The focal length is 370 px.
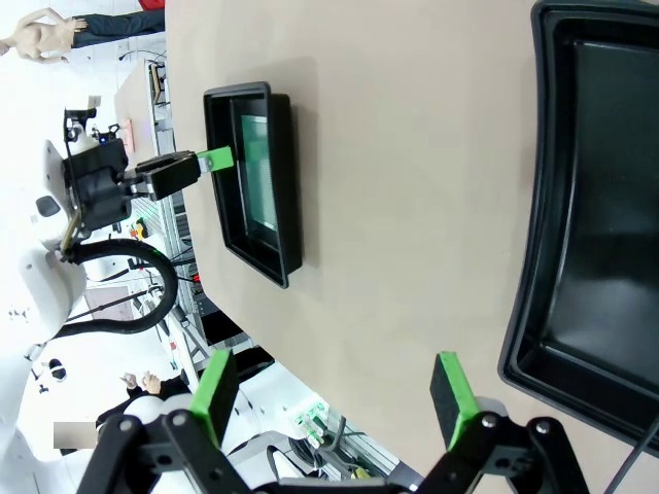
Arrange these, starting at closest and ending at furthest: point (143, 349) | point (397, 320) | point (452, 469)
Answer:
1. point (452, 469)
2. point (397, 320)
3. point (143, 349)

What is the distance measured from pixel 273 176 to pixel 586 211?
0.807 ft

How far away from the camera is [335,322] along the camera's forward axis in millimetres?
359

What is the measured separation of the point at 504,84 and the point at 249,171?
291mm

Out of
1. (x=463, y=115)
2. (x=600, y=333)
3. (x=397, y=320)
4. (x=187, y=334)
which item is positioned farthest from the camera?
(x=187, y=334)

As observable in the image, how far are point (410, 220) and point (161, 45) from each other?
3.536m

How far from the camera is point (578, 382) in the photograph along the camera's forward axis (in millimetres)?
155

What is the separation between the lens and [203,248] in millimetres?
629

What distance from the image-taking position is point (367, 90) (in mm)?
238

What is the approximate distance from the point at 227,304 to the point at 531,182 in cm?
54.1

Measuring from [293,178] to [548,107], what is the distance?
0.246 m

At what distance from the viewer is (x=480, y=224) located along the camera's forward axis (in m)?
0.203

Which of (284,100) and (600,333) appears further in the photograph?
(284,100)

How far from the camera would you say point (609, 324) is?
14.8cm

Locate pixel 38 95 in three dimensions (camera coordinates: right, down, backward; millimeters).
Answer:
(-2320, -1297, -2052)

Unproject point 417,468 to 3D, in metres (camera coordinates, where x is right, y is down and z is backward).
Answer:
(0.088, 0.212, -0.319)

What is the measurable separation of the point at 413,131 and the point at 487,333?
139mm

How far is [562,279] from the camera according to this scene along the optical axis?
0.165 metres

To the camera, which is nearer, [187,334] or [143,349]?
[187,334]

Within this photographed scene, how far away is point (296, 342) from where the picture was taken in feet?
1.447

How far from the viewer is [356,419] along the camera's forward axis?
15.12 inches

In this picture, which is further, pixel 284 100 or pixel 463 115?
pixel 284 100

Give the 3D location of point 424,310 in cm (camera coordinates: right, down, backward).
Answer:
(6.9, 3.8, -25.9)
